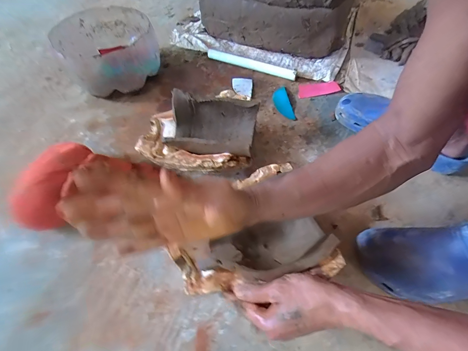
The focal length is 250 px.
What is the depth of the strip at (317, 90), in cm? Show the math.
Opposite edges: (298, 91), (340, 88)
Actual size ≈ 11.2 cm
Size in the image = √((340 - 298)² + (91 - 88)²) = 42 px
Depth = focal length × actual size / size in the image = 250 × 11.2 / 42 = 66.7 cm
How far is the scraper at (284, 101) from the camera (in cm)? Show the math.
Opposite edges: (280, 87), (292, 120)
Actual size ≈ 8.9 cm
Size in the image = √((292 - 280)² + (120 - 87)²) = 35 px
Depth = focal length × actual size / size in the image = 250 × 8.9 / 35 = 63.6 cm
